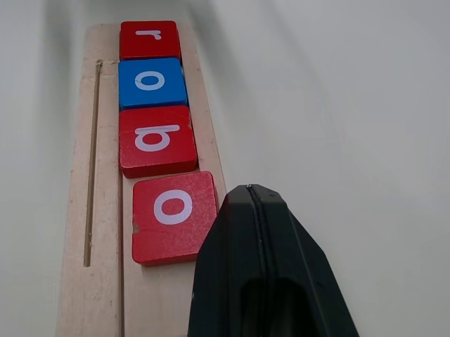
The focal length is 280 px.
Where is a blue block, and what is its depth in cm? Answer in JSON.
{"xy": [152, 82], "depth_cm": 13.5}
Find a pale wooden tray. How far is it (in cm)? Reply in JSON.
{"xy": [114, 296], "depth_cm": 8.9}
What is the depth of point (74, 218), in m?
0.11
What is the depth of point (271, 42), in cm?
17.7
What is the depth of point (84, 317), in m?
0.09
